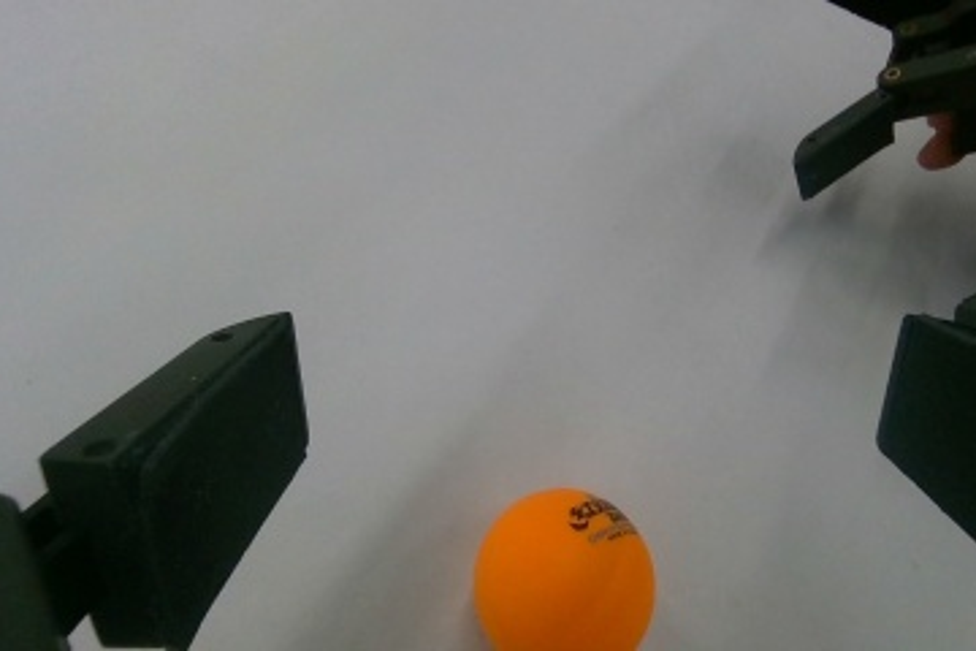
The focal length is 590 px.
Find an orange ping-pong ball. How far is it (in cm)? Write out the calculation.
Position in the image: (565, 570)
Endpoints: (475, 569), (654, 569)
Span in pixels = 654 − 475 = 179 px
True span ≈ 3.8 cm
Distance from the camera = focal length × true span / span in pixels = 590 × 3.8 / 179 = 12.5 cm
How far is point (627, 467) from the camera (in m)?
0.172
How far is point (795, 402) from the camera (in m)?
0.197
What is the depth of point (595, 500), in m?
0.130
